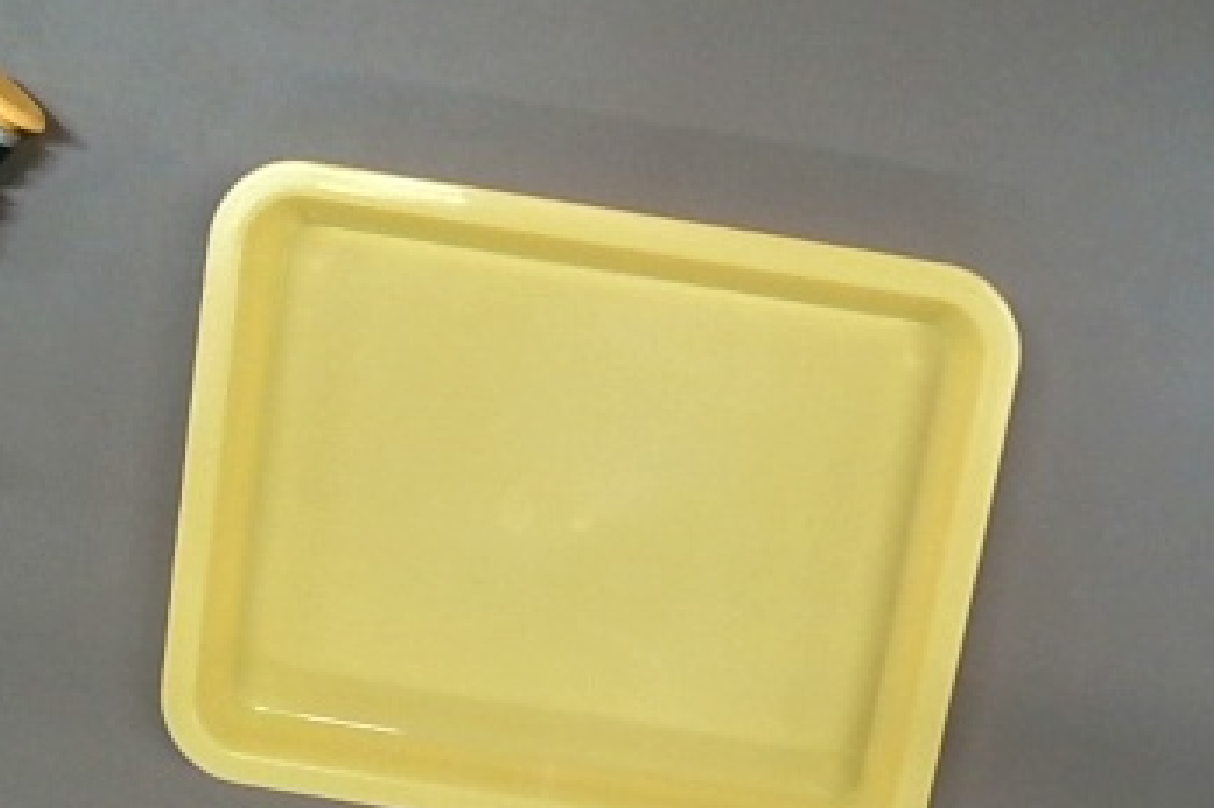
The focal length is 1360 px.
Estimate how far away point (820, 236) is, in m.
0.572
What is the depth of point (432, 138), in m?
0.569
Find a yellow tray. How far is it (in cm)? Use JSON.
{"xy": [589, 515], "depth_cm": 59.4}
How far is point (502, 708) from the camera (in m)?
0.609
